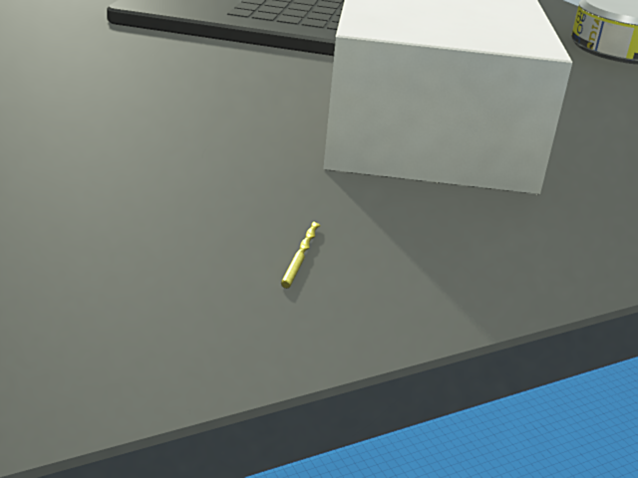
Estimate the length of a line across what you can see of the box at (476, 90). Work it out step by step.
Actual size ≈ 11.1 cm
Opposite edges: (333, 74), (562, 100)
Apparent size = √((562 − 333)² + (100 − 74)²) = 230 px
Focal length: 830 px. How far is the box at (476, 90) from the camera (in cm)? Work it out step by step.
Distance from the camera = focal length × actual size ÷ apparent size = 830 × 11.1 ÷ 230 = 40.1 cm
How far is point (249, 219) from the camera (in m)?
0.377
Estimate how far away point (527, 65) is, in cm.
39.2
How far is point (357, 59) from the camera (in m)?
0.398
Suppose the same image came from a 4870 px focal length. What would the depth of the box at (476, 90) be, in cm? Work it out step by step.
Distance from the camera = focal length × actual size ÷ apparent size = 4870 × 11.1 ÷ 230 = 235.0 cm
